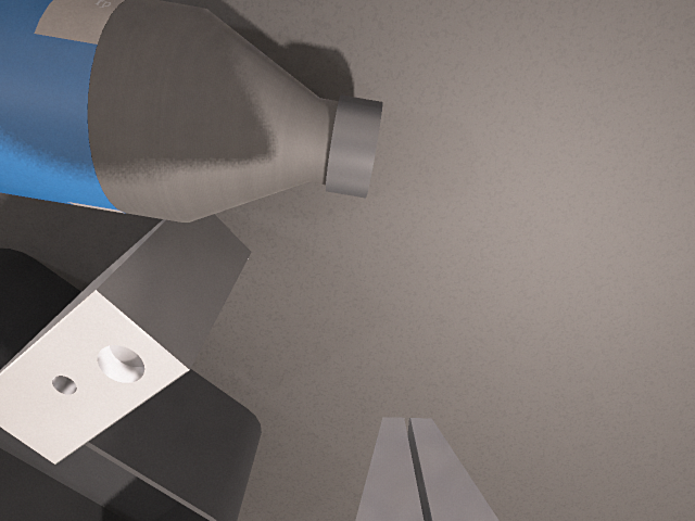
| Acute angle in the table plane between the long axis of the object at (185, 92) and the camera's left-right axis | 9° |
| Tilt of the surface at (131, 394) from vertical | 90° |
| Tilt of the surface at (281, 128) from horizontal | 34° |
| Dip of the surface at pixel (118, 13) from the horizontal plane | 62° |
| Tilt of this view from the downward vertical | 28° |
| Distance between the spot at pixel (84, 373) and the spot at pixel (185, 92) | 0.09 metres |
